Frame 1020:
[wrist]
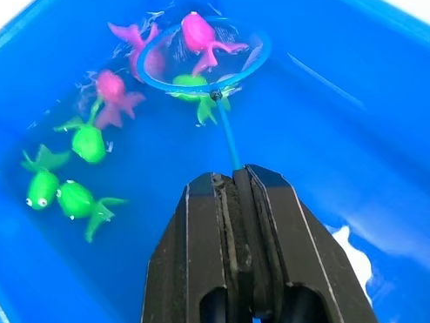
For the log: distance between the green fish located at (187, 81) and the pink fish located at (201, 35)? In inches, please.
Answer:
Looks like 1.0 in.
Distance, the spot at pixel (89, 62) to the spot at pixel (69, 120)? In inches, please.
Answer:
1.5 in
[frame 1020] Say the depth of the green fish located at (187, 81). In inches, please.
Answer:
It's 7.5 in away.
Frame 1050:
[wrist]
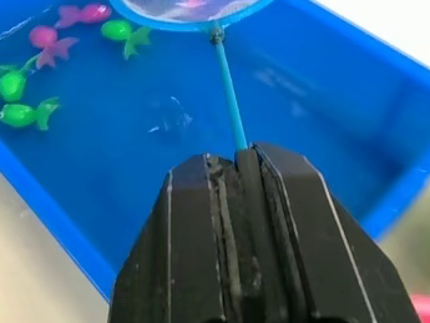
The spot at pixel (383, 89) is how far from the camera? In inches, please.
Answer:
10.6 in, roughly.
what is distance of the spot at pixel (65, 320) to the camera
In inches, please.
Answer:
It's about 10.3 in away.
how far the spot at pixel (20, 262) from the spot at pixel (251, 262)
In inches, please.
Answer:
It comes to 9.7 in.
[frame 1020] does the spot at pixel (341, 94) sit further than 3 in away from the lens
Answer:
yes
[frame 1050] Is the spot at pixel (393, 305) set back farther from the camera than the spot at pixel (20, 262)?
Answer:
no
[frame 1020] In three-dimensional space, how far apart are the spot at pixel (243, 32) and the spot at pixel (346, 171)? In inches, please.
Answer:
Looks like 3.8 in.
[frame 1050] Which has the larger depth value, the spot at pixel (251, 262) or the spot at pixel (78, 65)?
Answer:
Looks like the spot at pixel (78, 65).
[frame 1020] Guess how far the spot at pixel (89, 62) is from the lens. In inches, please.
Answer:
Looks like 8.1 in.
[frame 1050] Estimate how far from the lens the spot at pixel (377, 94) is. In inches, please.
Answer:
Roughly 10.8 in.
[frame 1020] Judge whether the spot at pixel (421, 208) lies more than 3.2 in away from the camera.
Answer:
yes
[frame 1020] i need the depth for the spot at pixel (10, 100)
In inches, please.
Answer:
About 7.3 in from the camera.
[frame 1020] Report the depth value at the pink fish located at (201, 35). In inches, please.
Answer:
7.4 in or so.
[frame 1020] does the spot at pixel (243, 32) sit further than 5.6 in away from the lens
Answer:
yes
